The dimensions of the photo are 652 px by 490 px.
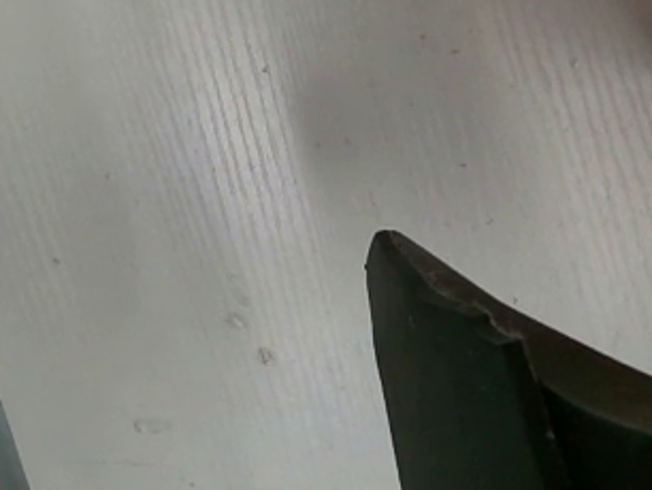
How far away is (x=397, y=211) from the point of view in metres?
0.27

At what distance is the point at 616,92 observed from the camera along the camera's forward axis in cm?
25.0

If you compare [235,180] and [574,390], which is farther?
[235,180]

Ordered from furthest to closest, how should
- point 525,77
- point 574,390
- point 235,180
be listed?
point 235,180 > point 525,77 > point 574,390

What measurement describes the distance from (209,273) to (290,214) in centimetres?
3.5

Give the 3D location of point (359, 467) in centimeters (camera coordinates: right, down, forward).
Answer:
(1.0, 7.4, 29.4)

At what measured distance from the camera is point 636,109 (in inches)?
9.88

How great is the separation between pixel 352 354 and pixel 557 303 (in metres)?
0.07

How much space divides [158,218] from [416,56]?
10.1 centimetres

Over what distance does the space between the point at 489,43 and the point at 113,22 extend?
0.12m

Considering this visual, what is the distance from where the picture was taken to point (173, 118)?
27.1cm

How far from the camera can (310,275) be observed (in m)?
0.28

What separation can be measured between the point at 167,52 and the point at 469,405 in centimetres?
19.8

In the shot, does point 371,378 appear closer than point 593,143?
No

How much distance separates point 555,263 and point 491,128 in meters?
0.04

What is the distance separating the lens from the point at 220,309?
286 mm

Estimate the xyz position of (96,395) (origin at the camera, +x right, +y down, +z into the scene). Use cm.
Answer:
(-8.3, 5.5, 30.2)

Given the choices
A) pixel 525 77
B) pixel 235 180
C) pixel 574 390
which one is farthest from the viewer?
pixel 235 180

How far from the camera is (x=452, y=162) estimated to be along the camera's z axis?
0.861 feet

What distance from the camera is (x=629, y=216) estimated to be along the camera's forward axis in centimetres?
25.9

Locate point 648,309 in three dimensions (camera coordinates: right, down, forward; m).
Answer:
(0.095, 0.018, 0.266)

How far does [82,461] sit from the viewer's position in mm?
310
